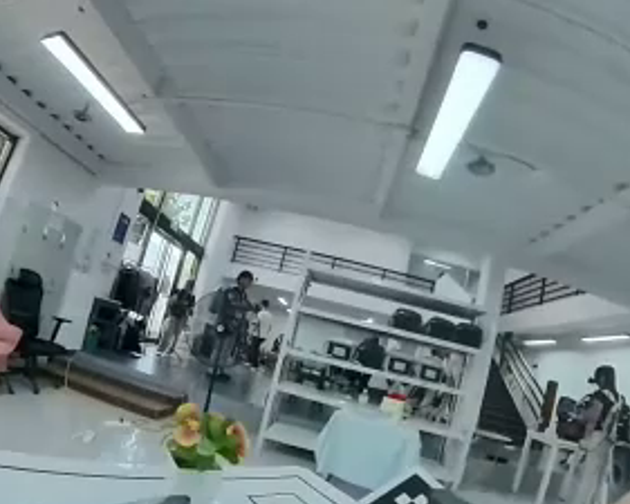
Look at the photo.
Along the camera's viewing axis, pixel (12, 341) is 2.172 metres out.
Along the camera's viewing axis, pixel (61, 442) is 1.695 metres out.
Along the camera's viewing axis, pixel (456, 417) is 2.965 metres out.
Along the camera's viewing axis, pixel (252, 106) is 2.755 metres out.
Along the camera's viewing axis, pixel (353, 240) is 4.035 metres out.
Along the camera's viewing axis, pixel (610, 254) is 3.047 metres out.
